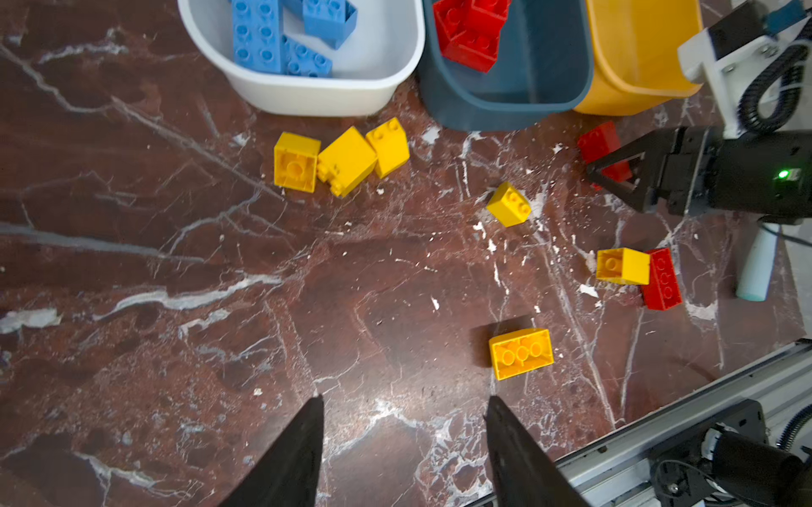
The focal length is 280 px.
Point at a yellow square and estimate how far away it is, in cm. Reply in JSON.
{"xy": [624, 265], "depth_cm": 30.4}
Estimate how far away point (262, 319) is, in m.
0.232
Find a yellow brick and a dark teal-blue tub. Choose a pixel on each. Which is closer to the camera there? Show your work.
Yellow brick: at (348, 159), depth ~ 23.0 cm
Dark teal-blue tub: at (537, 81), depth ~ 31.8 cm
Comparison: 23.0 < 31.8
Closer to the camera: yellow brick
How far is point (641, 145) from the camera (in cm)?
25.4
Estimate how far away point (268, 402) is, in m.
0.229
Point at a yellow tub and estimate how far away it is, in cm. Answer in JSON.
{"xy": [641, 30], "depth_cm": 36.4}
